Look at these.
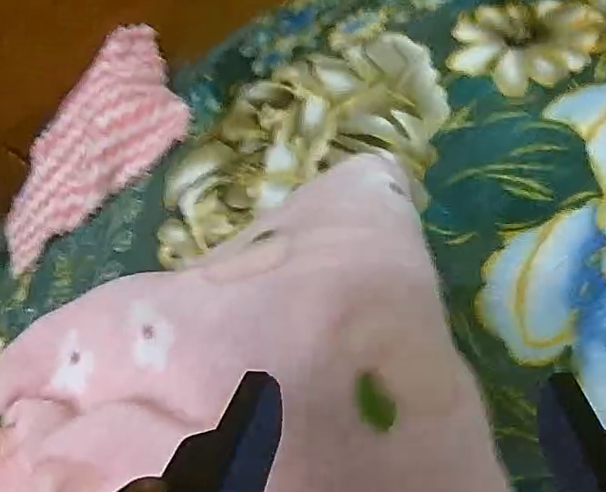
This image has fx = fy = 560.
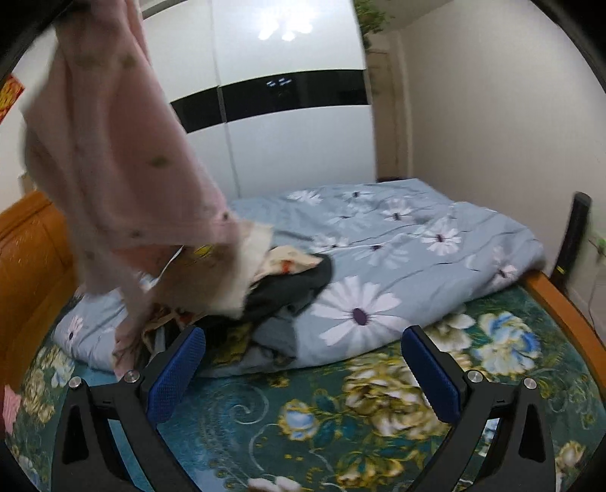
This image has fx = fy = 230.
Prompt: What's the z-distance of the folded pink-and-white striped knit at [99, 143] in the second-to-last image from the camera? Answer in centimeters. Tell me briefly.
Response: It's roughly 43.2cm from the lens.

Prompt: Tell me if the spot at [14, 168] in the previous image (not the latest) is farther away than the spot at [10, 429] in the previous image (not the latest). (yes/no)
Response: yes

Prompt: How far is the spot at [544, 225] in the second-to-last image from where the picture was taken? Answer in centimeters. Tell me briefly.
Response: 22.8cm, roughly.

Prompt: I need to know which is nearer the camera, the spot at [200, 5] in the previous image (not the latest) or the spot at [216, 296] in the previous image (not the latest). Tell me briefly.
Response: Should be the spot at [216, 296] in the previous image (not the latest).

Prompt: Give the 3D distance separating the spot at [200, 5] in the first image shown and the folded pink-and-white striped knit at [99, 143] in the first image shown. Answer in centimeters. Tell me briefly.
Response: ~15.1cm

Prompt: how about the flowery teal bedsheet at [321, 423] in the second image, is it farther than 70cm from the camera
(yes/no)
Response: no

